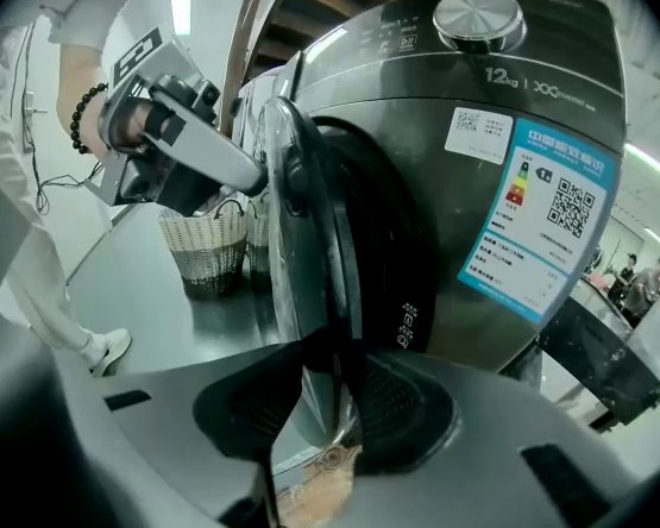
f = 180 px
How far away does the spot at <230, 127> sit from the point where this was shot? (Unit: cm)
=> Approximately 119.0 cm
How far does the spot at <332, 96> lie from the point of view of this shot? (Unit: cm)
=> Approximately 16.5 cm
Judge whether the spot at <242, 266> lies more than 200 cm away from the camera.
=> No
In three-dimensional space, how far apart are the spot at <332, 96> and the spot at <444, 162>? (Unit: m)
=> Approximately 0.162 m
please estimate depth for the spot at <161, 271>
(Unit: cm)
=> Approximately 84.1 cm
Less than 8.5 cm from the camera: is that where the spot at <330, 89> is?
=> No
